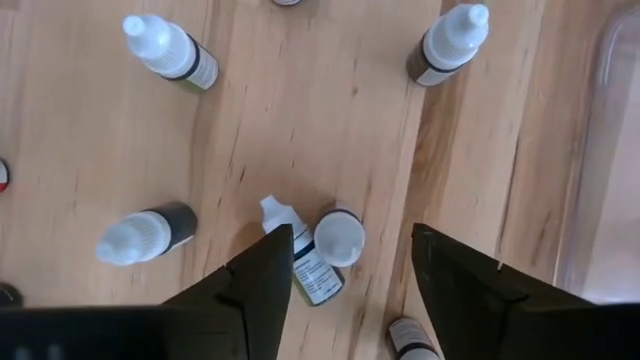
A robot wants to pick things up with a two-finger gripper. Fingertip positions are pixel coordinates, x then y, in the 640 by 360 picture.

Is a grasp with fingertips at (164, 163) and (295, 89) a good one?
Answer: No

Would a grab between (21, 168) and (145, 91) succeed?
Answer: No

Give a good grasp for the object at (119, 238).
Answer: [[111, 182], [214, 273]]

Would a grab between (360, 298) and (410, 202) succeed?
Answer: No

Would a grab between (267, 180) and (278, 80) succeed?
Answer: No

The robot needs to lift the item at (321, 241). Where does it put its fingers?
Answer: [[312, 273], [361, 177]]

